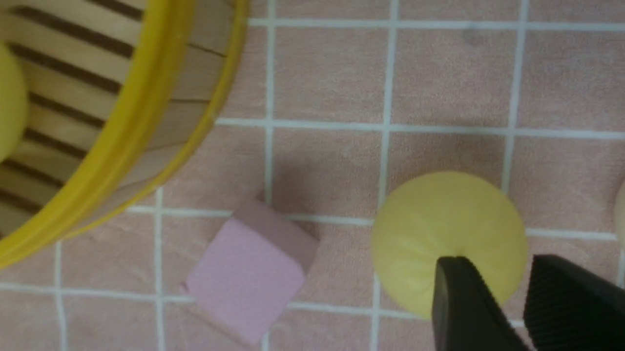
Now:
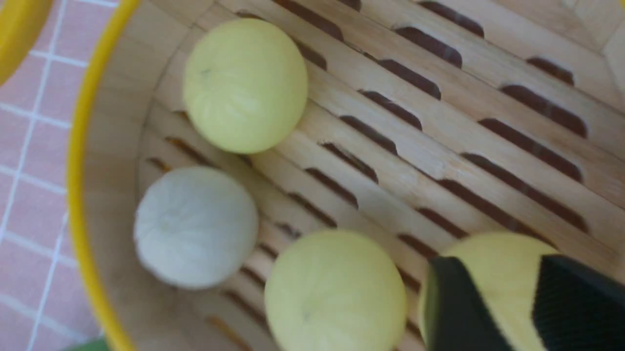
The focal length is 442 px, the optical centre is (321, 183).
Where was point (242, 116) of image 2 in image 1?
out of view
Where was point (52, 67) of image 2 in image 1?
out of view
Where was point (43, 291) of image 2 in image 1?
out of view
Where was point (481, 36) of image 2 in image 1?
out of view
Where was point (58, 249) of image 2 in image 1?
out of view
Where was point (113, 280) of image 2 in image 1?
out of view
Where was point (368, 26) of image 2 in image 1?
out of view
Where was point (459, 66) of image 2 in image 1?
out of view
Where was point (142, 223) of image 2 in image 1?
out of view
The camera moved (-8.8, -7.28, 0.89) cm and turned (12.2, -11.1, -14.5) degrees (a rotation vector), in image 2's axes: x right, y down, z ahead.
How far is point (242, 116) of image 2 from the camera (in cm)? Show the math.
In image 1: out of view, so can't triangulate
Estimated depth: about 16.7 cm
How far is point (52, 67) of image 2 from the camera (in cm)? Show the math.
In image 1: out of view, so can't triangulate
Estimated depth: about 27.5 cm
